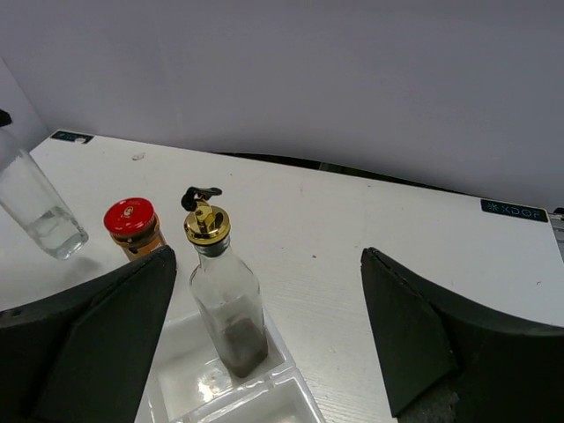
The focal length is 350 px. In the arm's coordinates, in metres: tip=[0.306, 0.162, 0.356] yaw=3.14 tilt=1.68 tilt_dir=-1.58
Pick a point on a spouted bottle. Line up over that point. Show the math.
Spouted bottle: at (227, 299)
Going straight down, the gripper lands: below the image
Error right in the image: about -0.051 m
Error up in the image: about 0.076 m
Image right, in the arm's axes = (cos(yaw), sin(yaw)) = (cos(3.14), sin(3.14)) = (-1.000, 0.002)
Image up, in the arm's axes = (-sin(yaw), cos(yaw)) = (-0.002, -1.000)
Move = error right * image right + error up * image up = -0.051 * (-1.000, 0.002) + 0.076 * (-0.002, -1.000) = (0.051, -0.076) m
Target = tip + move = (0.306, 0.162) + (0.051, -0.076) = (0.357, 0.086) m
Length of the move = sqrt(0.051^2 + (-0.076)^2) = 0.092 m
Lined up before moving (within 0.02 m)? 0.092 >= 0.02, so no
